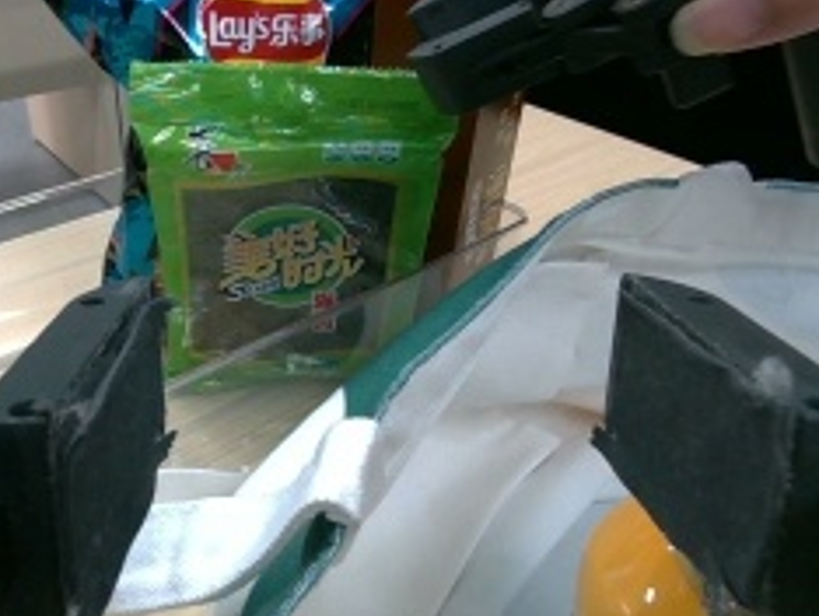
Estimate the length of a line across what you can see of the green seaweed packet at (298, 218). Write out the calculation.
True span ≈ 10.1 cm
Edges: (159, 218), (428, 218)
Apparent span = 428 - 159 = 269 px
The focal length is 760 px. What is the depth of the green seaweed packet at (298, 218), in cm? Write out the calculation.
Depth = focal length * true span / apparent span = 760 * 10.1 / 269 = 28.5 cm
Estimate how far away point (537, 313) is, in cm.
26.9
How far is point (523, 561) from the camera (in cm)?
26.9
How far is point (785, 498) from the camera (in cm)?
6.8
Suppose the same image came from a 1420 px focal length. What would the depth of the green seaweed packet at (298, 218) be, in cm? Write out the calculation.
Depth = focal length * true span / apparent span = 1420 * 10.1 / 269 = 53.3 cm
